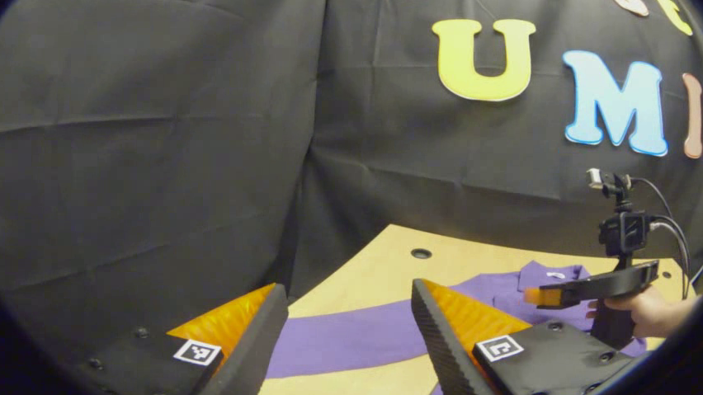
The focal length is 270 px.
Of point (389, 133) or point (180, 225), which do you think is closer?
point (180, 225)

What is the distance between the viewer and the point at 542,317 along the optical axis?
0.35 metres

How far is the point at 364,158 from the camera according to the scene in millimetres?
1022

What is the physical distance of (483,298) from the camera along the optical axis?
1.513 feet

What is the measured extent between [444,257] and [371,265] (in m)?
0.20

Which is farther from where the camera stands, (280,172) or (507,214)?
(280,172)

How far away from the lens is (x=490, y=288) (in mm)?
490

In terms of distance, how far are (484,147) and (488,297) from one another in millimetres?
527

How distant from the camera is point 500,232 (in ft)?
2.46

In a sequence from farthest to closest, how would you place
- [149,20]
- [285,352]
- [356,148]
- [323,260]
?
[323,260] > [356,148] > [149,20] > [285,352]

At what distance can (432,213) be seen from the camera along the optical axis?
88.5 centimetres

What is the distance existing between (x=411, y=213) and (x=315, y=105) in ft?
2.29

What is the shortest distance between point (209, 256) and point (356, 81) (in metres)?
0.97

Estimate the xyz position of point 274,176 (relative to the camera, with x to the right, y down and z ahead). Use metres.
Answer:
(-0.311, -0.090, 1.027)

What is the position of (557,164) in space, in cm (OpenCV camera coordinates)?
(62.5, -8.8, 61.6)

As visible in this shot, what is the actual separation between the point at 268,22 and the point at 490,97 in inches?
36.26

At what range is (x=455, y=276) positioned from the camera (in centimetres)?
58.2

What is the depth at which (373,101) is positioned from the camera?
96.4cm

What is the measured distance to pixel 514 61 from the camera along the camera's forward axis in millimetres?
638

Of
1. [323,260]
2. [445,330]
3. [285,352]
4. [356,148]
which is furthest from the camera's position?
[323,260]

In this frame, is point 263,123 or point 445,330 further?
point 263,123

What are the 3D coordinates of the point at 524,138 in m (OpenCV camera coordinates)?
(0.537, -0.187, 0.671)

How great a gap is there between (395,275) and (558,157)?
24.26 inches
